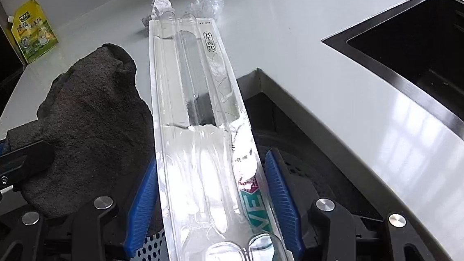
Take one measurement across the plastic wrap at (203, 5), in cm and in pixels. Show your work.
True size ≈ 5.3 cm
Edges: (190, 3), (222, 9)
Apparent size = √((222 − 190)² + (9 − 3)²) = 33 px
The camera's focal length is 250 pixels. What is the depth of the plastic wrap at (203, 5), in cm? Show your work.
Distance from the camera = focal length × true size / apparent size = 250 × 5.3 / 33 = 40.2 cm
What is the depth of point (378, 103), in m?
0.199
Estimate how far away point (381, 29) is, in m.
0.303
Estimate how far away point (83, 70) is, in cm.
15.2
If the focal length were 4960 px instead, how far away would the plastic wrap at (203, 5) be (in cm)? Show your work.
Distance from the camera = focal length × true size / apparent size = 4960 × 5.3 / 33 = 796.6 cm
